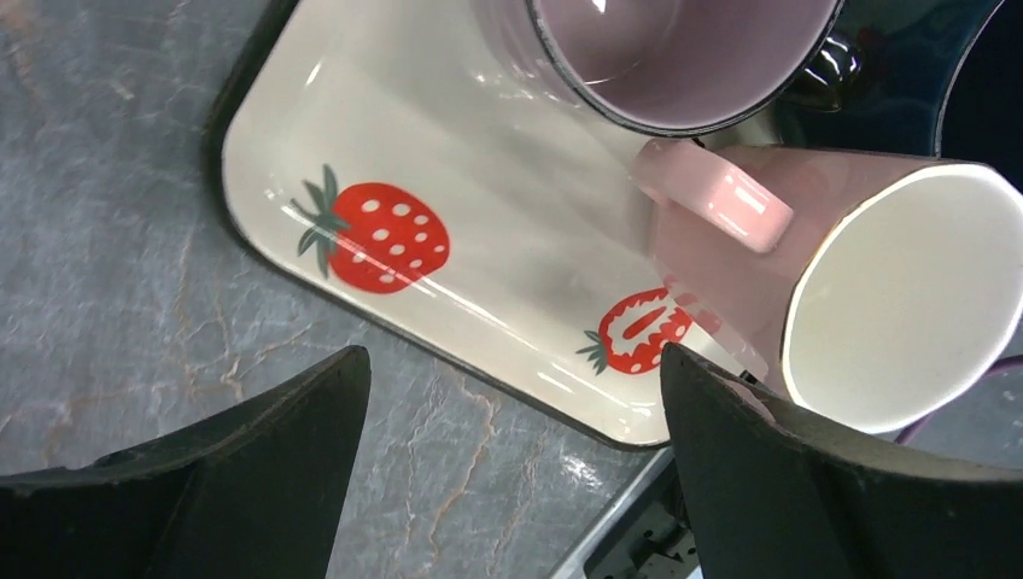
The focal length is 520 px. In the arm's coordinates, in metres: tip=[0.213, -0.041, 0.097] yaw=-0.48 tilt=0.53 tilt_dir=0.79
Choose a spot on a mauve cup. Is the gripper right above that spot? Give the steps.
Mauve cup: pixel (676, 65)
Going straight down, the gripper lands at: (479, 259)
Offset right in the picture ~ 0.070 m
Offset up in the picture ~ 0.079 m
Picture right, in the arm's axes = (cos(yaw), sin(yaw)) = (cos(-0.48), sin(-0.48)) = (0.887, -0.462)
Picture up, in the arm's axes = (-sin(yaw), cos(yaw)) = (0.462, 0.887)
Move = offset right * picture right + offset up * picture up = 0.070 * (0.887, -0.462) + 0.079 * (0.462, 0.887) = (0.099, 0.038) m
Goal = tip + move = (0.213, -0.041) + (0.099, 0.038) = (0.312, -0.003) m
Length of the move = sqrt(0.099**2 + 0.038**2) = 0.106 m
Lined up (within 0.02 m)? 0.106 >= 0.02, so no
